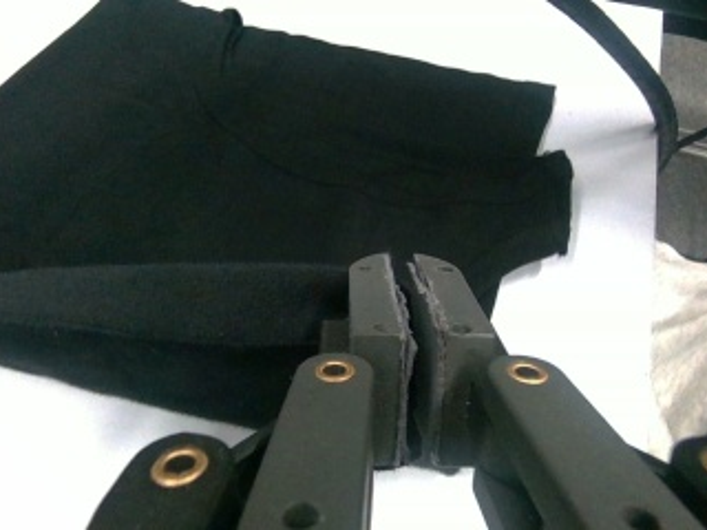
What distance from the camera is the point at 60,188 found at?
253 millimetres

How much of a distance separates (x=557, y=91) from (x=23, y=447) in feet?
1.109

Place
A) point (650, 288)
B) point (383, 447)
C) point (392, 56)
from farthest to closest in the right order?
1. point (392, 56)
2. point (650, 288)
3. point (383, 447)

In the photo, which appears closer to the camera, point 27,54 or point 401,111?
point 401,111

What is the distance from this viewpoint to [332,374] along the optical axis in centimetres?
7.5

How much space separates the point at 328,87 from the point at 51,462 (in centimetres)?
24.1

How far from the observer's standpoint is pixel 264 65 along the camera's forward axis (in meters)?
0.312

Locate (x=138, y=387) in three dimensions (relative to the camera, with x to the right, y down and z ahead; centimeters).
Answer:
(-8.7, 5.0, 19.5)

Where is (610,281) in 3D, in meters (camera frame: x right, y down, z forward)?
(0.122, 0.008, 0.225)

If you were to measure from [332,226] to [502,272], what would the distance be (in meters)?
0.085

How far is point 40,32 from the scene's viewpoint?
33.9cm

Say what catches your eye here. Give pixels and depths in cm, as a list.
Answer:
- garment (222, 166): 26.1 cm

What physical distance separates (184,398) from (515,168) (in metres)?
0.203

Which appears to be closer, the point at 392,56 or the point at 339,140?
the point at 339,140

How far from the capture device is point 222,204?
24.6 centimetres

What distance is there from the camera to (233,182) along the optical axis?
255 millimetres

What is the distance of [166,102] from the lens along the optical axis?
29.1 centimetres

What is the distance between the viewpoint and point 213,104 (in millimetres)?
290
